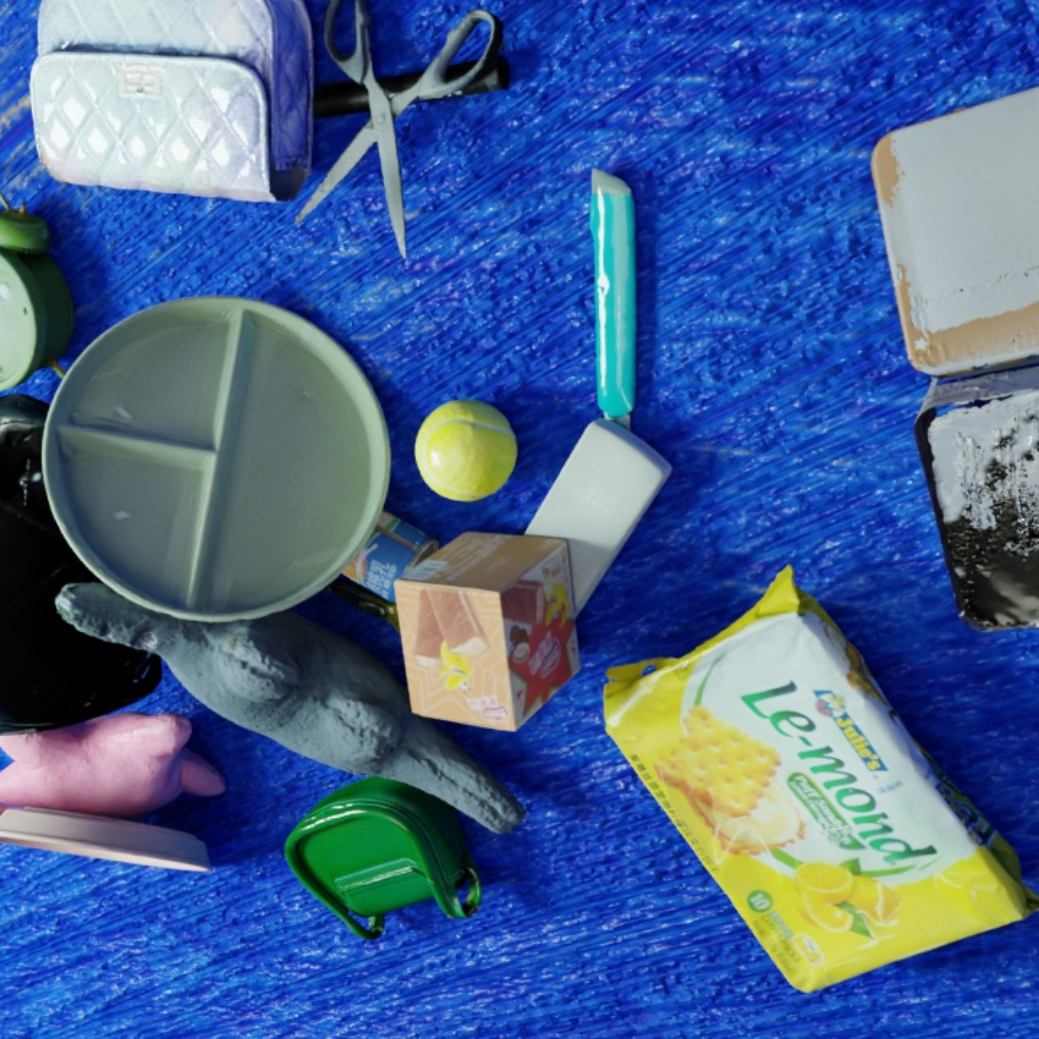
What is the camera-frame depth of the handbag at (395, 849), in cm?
99.3
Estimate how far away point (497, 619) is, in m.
0.81
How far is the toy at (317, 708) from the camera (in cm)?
92.9
